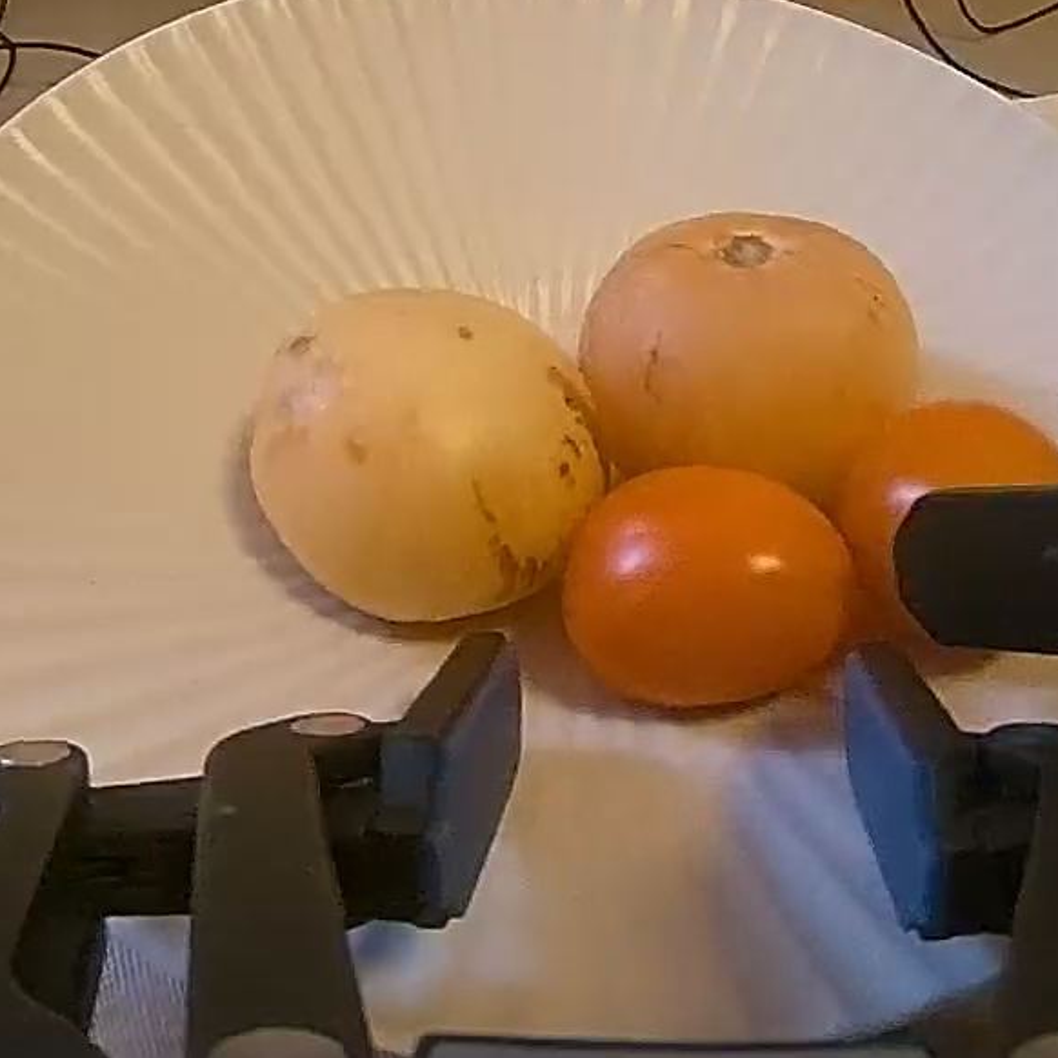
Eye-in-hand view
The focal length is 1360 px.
true width of the orange tomato @ 706,589 ... 38mm.
the orange tomato @ 706,589 camera depth ... 172mm.
distance from camera to the white plate ... 166mm.
